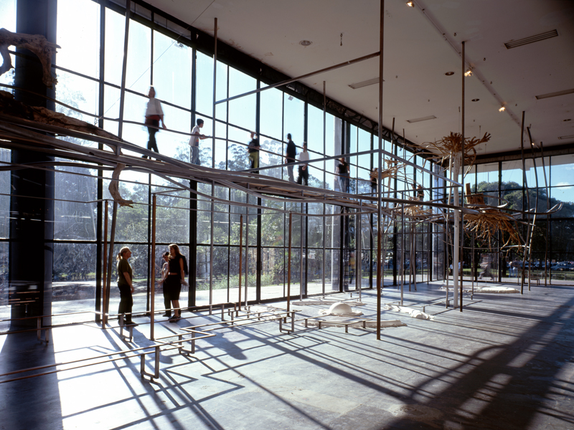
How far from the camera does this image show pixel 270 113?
11.9 metres

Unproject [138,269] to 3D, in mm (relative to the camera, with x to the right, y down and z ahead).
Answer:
(-3125, 1137, 8766)

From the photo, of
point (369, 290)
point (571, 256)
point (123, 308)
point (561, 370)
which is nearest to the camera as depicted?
point (561, 370)

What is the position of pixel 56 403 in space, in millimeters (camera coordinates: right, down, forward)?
(-2236, 1832, 4047)

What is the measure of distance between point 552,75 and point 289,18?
306 inches

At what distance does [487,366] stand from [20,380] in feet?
19.0

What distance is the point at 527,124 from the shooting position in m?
16.1

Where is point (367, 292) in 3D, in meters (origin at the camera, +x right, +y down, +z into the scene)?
(2.89, 2.78, 15.06)

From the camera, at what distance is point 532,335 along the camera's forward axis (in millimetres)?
7676

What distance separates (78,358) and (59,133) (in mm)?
3161

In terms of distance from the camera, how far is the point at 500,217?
13328mm

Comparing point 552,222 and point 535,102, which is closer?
point 535,102

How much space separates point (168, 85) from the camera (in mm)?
9320

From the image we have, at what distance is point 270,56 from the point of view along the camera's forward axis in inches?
433

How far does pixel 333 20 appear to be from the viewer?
9031 mm

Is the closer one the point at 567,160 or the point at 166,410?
the point at 166,410

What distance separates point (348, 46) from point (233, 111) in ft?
10.7

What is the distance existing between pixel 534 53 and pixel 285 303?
29.4ft

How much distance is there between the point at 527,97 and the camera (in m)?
13.3

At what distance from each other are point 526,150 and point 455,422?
20.4 meters

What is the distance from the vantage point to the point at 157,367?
4.82 meters

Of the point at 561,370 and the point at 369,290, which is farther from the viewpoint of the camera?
the point at 369,290

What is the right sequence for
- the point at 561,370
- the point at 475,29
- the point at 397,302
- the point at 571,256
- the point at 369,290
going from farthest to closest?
the point at 571,256 > the point at 369,290 > the point at 397,302 > the point at 475,29 > the point at 561,370
